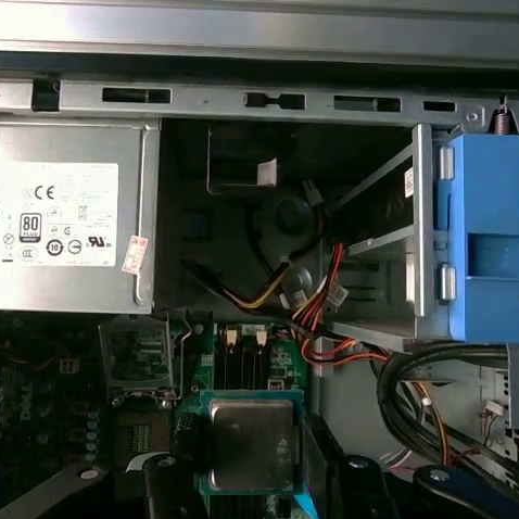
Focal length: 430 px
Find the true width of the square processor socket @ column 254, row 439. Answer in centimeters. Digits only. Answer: 2.9
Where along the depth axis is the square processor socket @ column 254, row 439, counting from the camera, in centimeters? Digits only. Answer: 15.2
